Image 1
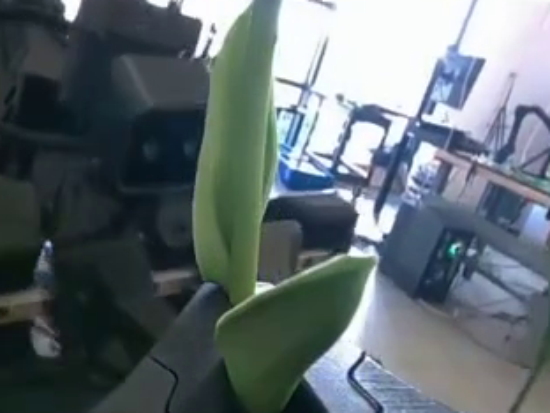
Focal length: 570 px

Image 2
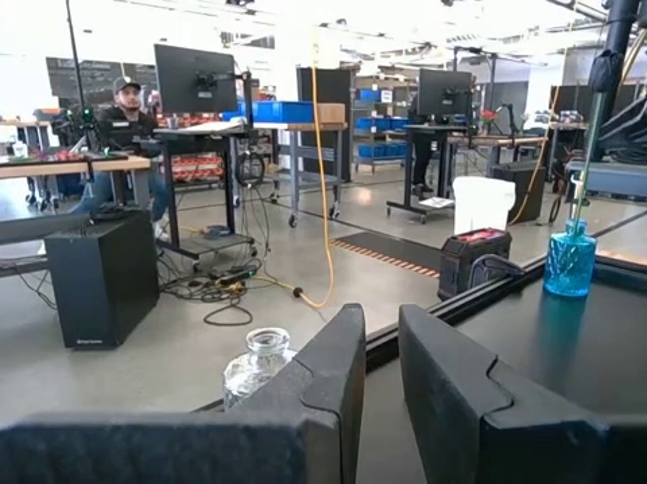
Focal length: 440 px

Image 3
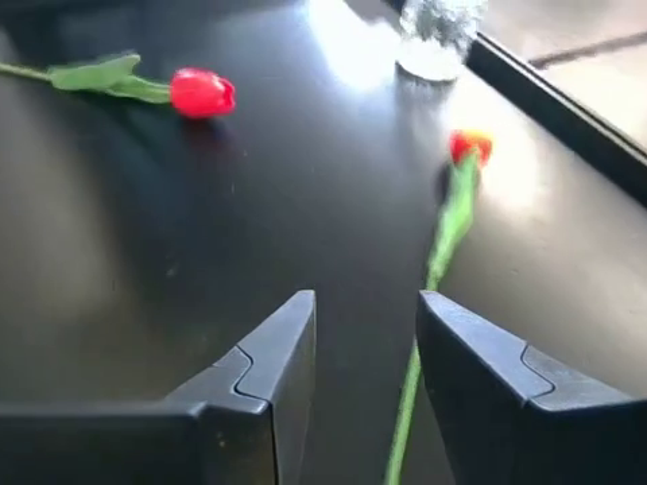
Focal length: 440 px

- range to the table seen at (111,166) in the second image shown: 2.38 m
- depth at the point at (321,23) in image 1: 4.52 m
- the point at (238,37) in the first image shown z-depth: 0.09 m
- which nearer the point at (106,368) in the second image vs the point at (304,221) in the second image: the point at (106,368) in the second image
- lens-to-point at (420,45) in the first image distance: 4.37 m
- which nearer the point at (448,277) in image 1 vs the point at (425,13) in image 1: the point at (448,277) in image 1
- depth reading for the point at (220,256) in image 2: 3.37 m
